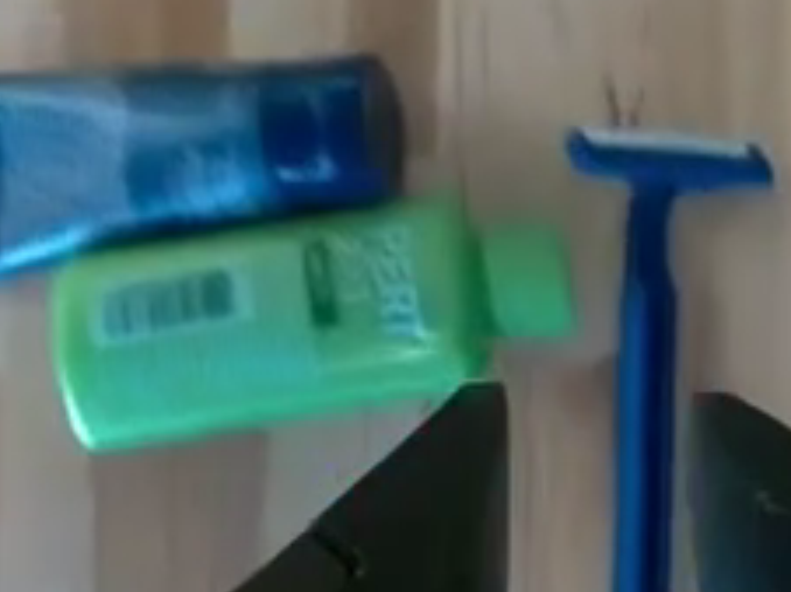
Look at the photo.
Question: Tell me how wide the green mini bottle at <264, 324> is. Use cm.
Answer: 3.6

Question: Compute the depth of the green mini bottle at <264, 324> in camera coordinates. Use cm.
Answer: 20.7

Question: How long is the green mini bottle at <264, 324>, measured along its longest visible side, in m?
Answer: 0.096

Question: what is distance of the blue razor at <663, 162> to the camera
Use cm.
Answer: 22.0

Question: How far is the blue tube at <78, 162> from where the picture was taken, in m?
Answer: 0.218

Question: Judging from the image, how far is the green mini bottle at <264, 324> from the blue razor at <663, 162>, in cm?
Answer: 8.1

